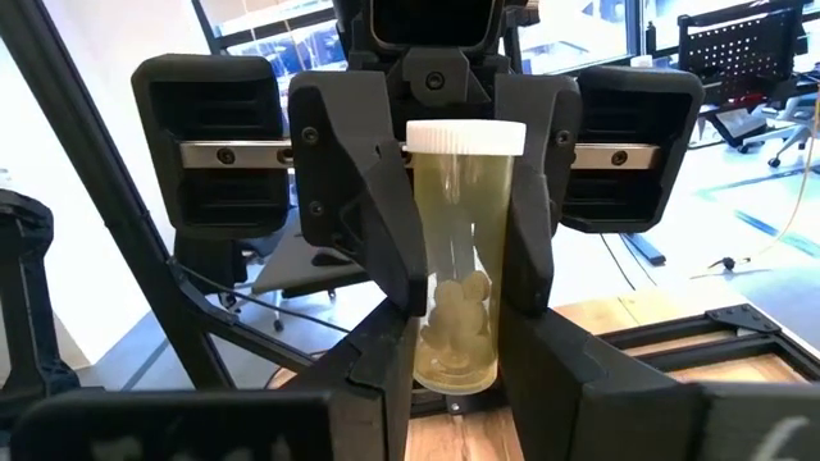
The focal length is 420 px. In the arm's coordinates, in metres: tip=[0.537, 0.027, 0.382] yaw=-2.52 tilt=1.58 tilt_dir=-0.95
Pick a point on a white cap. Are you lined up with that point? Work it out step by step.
White cap: at (437, 136)
Where the gripper would land if it went straight down: (458, 300)
Gap right in the image ≈ 0.003 m
Gap up in the image ≈ -0.005 m, ignoring height (the point only appears above the landing spot because of the viewpoint)
Image right, in the arm's axes = (cos(yaw), sin(yaw)) = (cos(-2.52), sin(-2.52)) = (-0.813, -0.582)
Image up, in the arm's axes = (-sin(yaw), cos(yaw)) = (0.582, -0.813)
Move = gap right × image right + gap up × image up = 0.003 × (-0.813, -0.582) + (-0.005) × (0.582, -0.813) = (-0.005, 0.002) m
Target = tip + move = (0.537, 0.027) + (-0.005, 0.002) = (0.532, 0.029) m
Length of the move = √((-0.005)² + 0.002²) = 0.005 m
Lined up (within 0.02 m)? 0.005 < 0.02, so yes
